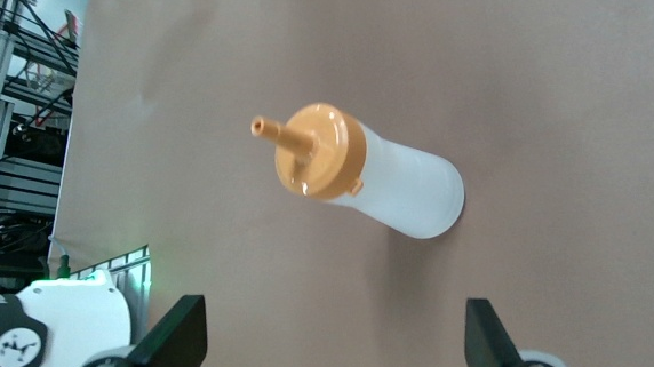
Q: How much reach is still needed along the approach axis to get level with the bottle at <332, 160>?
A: 7.5 cm
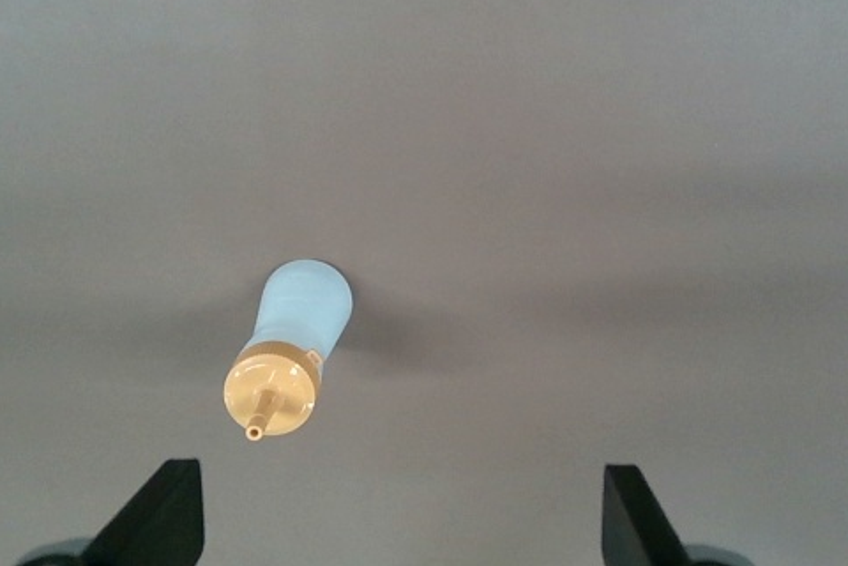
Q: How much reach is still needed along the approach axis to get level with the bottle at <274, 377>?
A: 22.2 cm
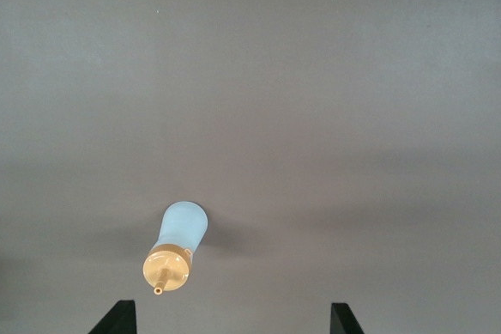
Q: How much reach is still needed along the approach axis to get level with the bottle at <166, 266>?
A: 21.1 cm
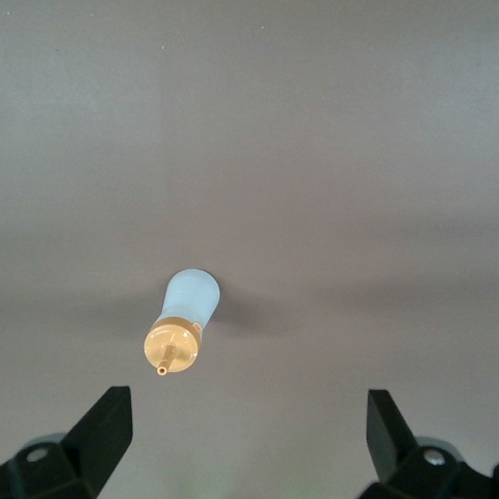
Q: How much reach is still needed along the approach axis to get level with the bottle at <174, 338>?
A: 22.2 cm
